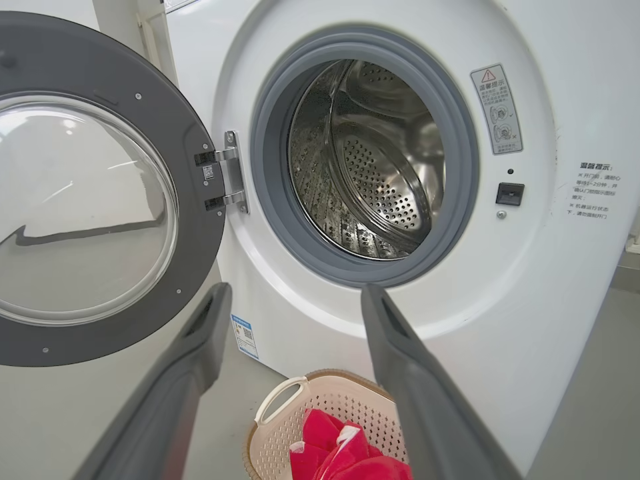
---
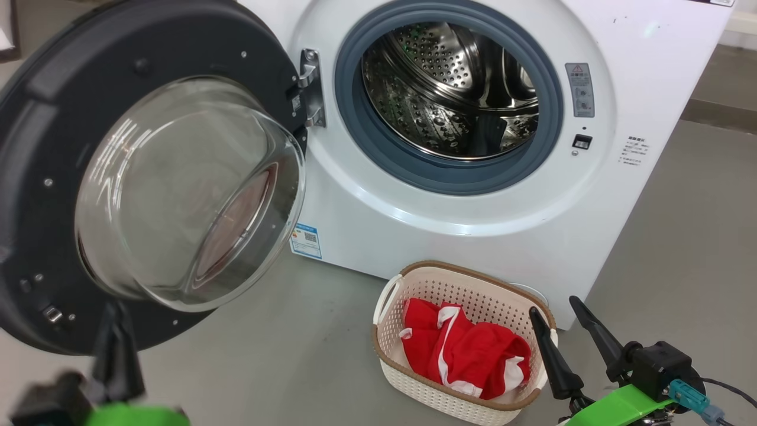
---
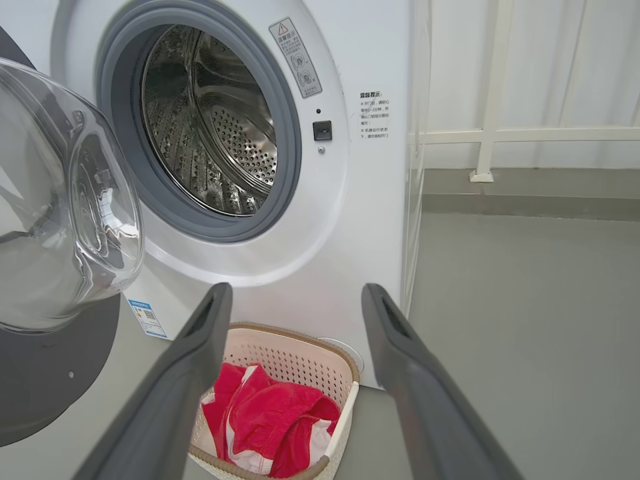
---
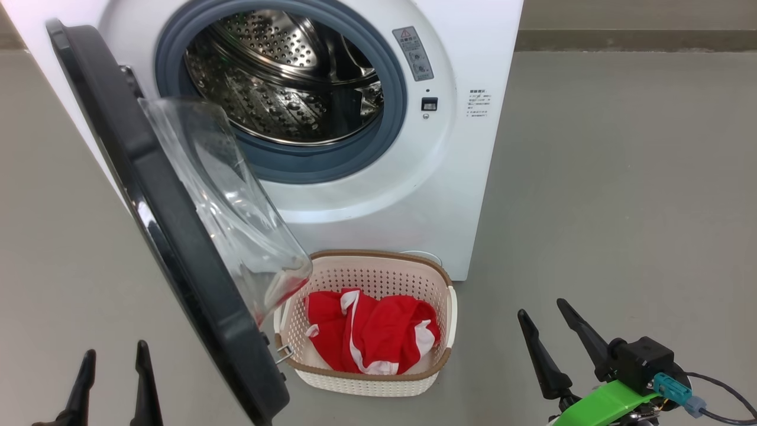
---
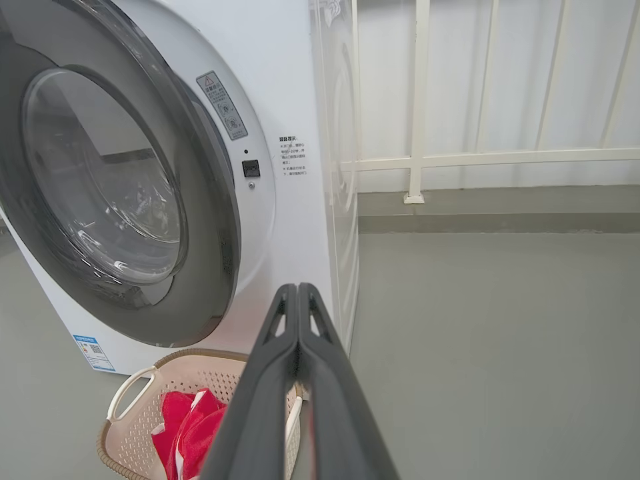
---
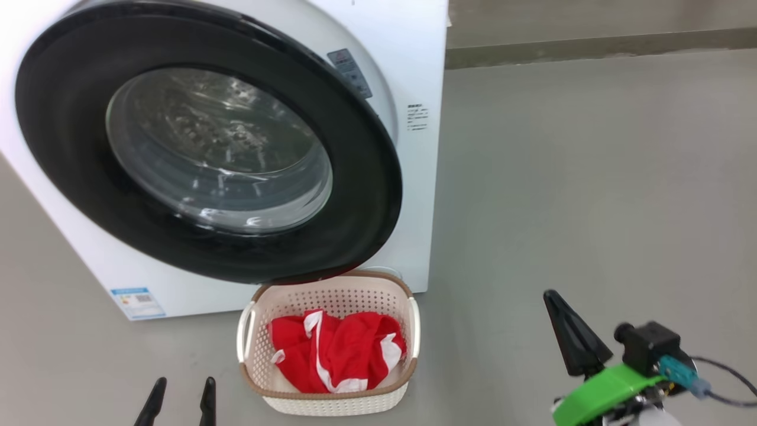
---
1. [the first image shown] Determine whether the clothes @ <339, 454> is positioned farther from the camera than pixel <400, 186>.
Nope.
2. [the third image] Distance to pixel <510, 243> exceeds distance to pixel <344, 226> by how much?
60.5 cm.
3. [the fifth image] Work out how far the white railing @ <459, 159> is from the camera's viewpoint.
132.8 cm.
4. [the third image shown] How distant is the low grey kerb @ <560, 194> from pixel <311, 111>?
108.5 cm.
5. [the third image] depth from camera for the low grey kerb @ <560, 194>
115.1 cm.
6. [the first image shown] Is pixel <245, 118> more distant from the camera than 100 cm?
Nope.
